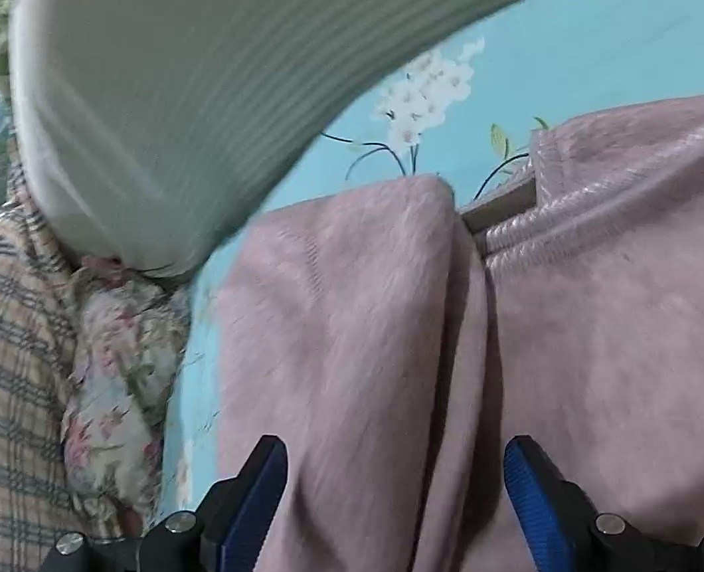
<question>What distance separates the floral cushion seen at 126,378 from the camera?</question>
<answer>56.6 centimetres</answer>
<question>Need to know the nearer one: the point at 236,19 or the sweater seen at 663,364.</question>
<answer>The sweater seen at 663,364</answer>
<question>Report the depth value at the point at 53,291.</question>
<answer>56.6 centimetres</answer>
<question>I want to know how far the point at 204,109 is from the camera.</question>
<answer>28.2 centimetres</answer>
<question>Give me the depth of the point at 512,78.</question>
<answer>16.3 centimetres</answer>
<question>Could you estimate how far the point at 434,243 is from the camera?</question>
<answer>14.1 centimetres</answer>
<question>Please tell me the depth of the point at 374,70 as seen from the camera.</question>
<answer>22.8 centimetres</answer>
